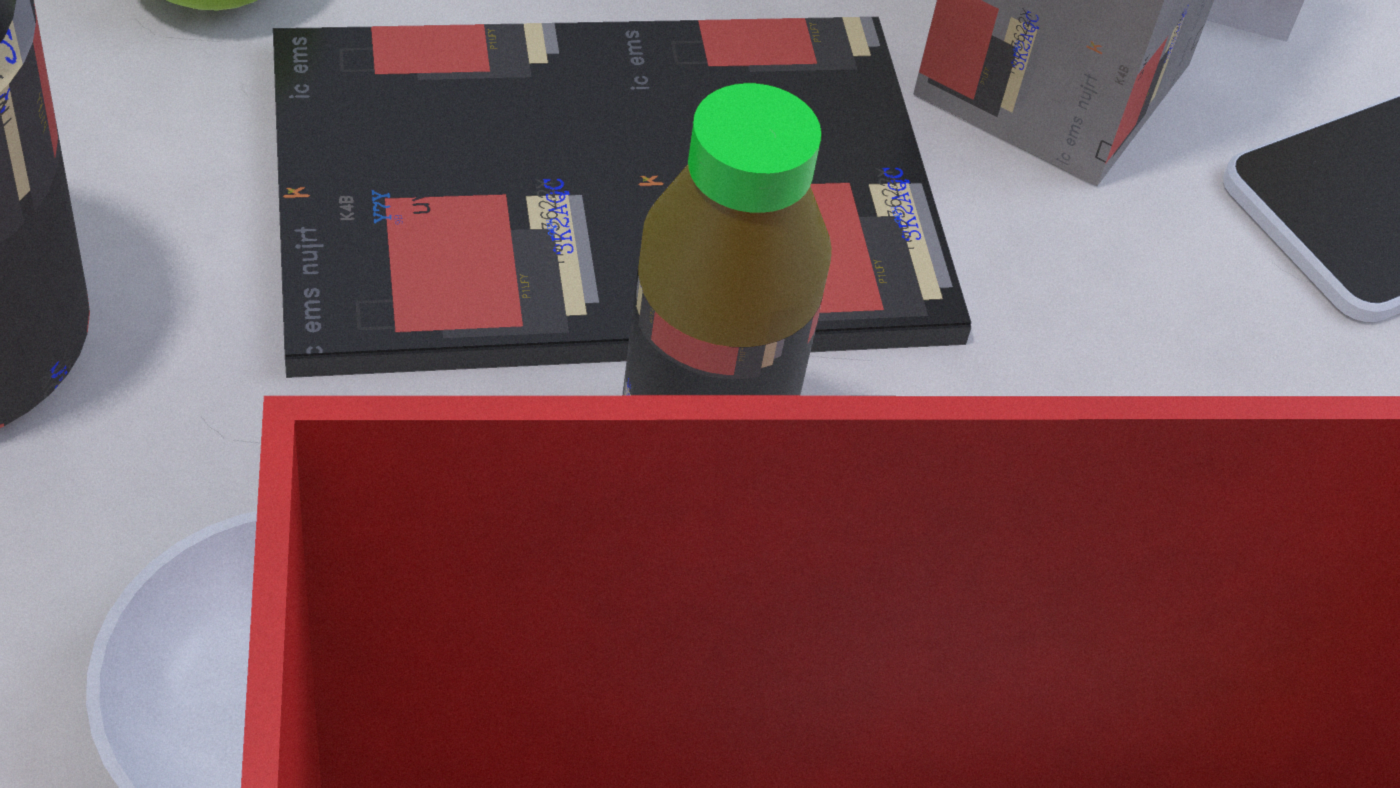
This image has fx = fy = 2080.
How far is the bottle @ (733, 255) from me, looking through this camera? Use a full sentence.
The bottle @ (733, 255) appears at a camera distance of 49.4 cm.
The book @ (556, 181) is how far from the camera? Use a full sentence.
The image puts the book @ (556, 181) at a depth of 63.3 cm.
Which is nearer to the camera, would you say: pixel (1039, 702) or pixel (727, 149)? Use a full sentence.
In the comparison between pixel (1039, 702) and pixel (727, 149), the closer to the camera is pixel (1039, 702).
